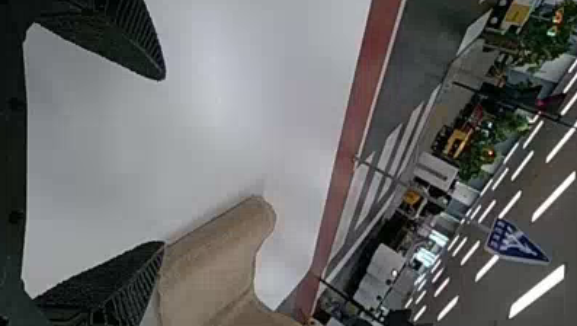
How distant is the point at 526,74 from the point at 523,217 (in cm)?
409.4

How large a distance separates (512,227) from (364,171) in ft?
5.405

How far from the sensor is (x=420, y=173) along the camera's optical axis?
6.685m

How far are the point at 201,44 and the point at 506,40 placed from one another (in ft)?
27.882

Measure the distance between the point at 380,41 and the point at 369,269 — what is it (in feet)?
19.367

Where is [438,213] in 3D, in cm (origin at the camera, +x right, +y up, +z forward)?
(370.3, -124.1, 773.7)

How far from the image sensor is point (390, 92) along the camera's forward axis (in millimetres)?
3448

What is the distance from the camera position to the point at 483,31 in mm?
6669

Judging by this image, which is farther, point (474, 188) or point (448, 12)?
point (474, 188)

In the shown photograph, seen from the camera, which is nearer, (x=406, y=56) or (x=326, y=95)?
(x=326, y=95)

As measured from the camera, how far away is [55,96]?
184mm

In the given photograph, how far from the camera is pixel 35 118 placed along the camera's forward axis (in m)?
0.181

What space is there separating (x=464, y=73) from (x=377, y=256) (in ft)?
14.284

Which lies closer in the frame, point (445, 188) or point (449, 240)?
point (445, 188)

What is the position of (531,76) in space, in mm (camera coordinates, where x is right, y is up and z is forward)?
(5912, 2109, 7523)

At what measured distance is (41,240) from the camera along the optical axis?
0.720 feet

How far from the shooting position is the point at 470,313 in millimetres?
4919

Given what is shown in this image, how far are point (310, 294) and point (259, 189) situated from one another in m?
4.808

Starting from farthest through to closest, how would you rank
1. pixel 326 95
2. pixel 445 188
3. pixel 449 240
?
pixel 449 240 > pixel 445 188 > pixel 326 95

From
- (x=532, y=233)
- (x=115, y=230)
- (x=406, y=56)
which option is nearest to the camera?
(x=115, y=230)

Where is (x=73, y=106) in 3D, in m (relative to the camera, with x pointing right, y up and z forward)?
(-0.133, 0.035, 0.194)

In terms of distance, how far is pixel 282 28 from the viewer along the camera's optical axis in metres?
0.315

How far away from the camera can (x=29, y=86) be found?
0.171 m
